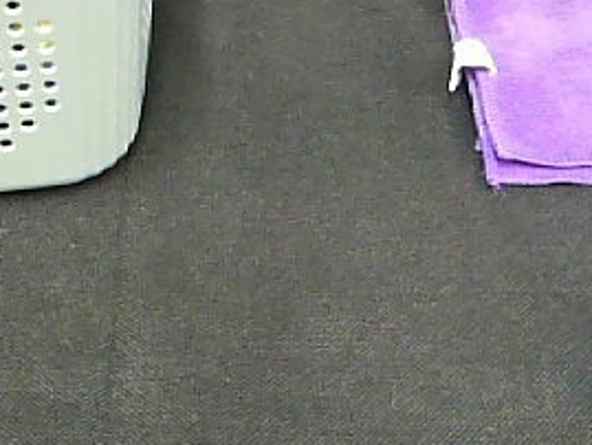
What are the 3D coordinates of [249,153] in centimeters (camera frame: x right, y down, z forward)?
(-2.1, -3.1, 48.6)

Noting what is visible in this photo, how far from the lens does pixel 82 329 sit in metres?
0.415

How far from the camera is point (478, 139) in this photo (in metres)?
0.503

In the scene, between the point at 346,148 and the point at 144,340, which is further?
the point at 346,148

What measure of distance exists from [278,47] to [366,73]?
45 mm

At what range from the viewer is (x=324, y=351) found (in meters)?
0.418

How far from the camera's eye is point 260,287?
436 mm

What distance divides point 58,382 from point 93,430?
2.5 centimetres

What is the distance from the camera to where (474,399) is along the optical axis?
0.411m

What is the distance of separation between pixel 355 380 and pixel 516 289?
0.081 metres

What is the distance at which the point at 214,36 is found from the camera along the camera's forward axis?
536 mm

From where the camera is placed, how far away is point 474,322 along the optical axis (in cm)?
43.4

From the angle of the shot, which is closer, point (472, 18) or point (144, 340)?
point (144, 340)

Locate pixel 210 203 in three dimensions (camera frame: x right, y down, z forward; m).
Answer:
(-0.037, -0.008, 0.464)

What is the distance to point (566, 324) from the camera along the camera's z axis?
0.438 meters

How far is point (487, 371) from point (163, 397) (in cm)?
12.3

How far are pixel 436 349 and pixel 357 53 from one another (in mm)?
173

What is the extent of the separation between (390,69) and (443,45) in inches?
1.34

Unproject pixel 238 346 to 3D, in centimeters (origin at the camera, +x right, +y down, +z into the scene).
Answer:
(-2.2, 4.8, 41.6)

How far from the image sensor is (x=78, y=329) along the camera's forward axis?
415mm

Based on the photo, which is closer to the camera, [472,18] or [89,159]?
[89,159]
